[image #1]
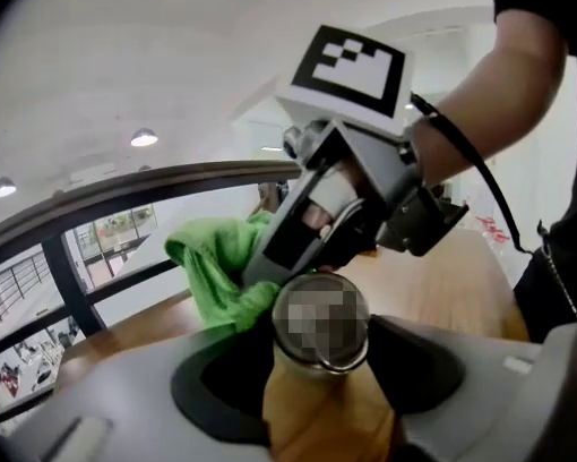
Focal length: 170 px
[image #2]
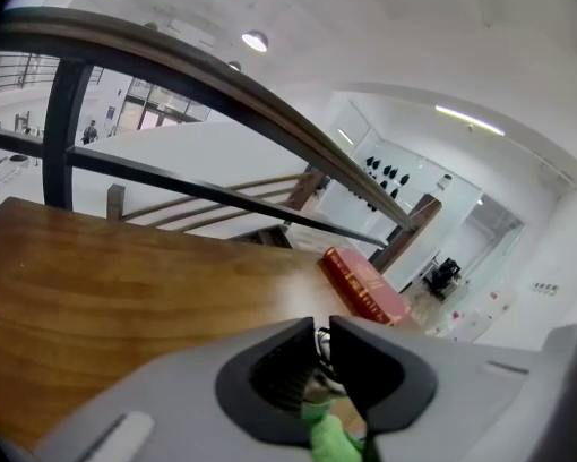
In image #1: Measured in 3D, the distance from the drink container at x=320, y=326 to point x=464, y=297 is 286 mm.
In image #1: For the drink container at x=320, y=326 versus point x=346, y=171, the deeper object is point x=346, y=171.
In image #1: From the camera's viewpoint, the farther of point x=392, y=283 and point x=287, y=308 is point x=392, y=283.
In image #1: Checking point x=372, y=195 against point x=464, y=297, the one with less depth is point x=372, y=195.
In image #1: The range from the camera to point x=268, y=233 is 112 mm.
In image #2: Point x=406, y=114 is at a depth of 2615 mm.
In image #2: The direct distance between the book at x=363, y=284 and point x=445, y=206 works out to 3220 mm.
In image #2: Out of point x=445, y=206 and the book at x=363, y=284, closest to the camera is the book at x=363, y=284.
